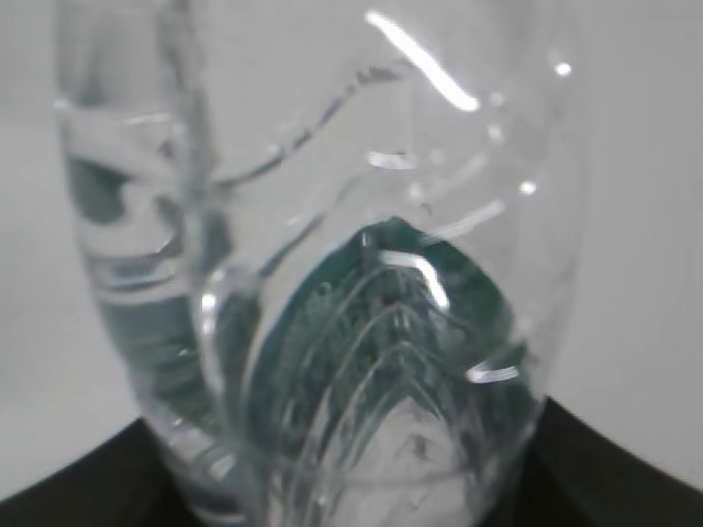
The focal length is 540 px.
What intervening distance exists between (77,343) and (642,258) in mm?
288

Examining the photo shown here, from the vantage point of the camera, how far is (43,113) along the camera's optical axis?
0.244 m

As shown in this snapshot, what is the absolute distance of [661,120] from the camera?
0.278 m

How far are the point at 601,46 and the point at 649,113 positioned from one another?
4.3cm

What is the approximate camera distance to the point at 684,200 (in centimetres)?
27.3

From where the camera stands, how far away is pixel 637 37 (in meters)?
0.285

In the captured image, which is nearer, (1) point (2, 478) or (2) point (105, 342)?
(1) point (2, 478)

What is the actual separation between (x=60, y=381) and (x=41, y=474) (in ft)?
0.143

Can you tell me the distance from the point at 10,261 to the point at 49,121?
2.59 inches

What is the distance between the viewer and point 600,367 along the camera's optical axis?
0.905 feet

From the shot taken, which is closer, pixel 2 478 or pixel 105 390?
pixel 2 478

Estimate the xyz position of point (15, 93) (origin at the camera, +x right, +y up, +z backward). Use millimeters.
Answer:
(-143, 63, -229)

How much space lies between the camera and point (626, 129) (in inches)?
11.11

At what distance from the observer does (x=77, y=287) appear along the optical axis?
27.1 centimetres

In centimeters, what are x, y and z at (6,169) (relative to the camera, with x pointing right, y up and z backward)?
(-14.6, 3.1, -22.8)

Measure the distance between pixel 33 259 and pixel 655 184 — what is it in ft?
0.992

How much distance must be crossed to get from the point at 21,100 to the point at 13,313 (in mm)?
92

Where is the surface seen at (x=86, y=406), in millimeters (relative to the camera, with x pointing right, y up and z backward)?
(-139, -85, -283)

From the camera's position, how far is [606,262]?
0.280 meters

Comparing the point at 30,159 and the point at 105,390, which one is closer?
the point at 30,159

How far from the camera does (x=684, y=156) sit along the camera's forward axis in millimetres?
275
